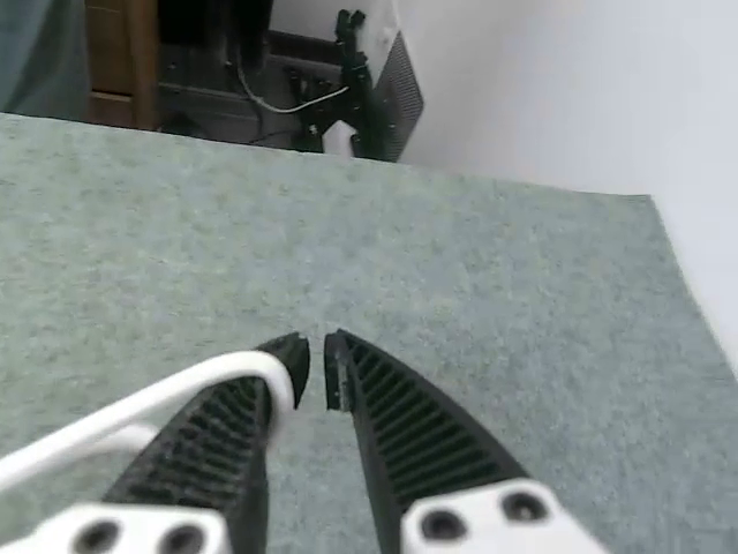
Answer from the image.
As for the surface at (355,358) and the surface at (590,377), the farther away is the surface at (590,377).
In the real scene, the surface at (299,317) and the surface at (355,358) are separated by 199 mm, point to point.
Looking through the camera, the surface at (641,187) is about 482 mm away.
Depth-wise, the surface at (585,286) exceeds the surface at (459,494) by 314 mm.
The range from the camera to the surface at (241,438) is 95 mm.
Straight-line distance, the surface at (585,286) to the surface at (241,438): 356 mm.
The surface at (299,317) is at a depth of 319 mm.
